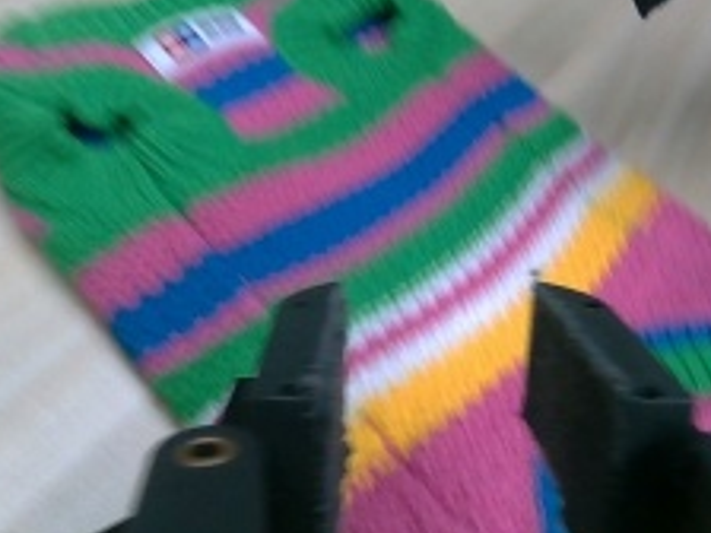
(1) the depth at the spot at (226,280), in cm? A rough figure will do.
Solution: roughly 17 cm
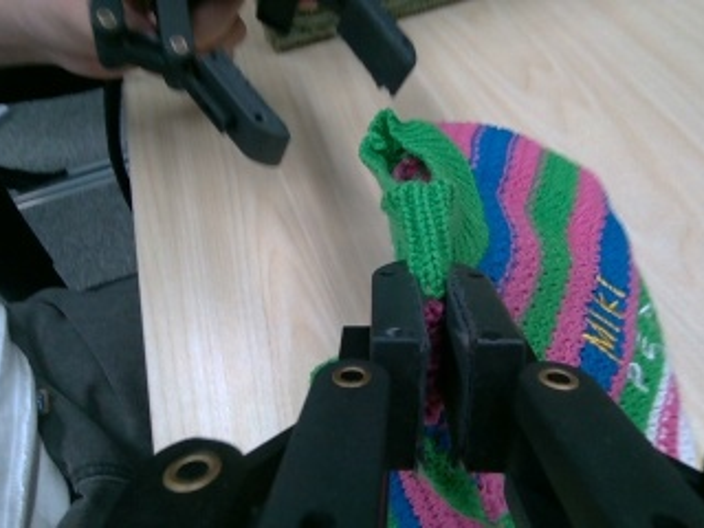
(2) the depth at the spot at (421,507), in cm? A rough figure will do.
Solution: roughly 15 cm
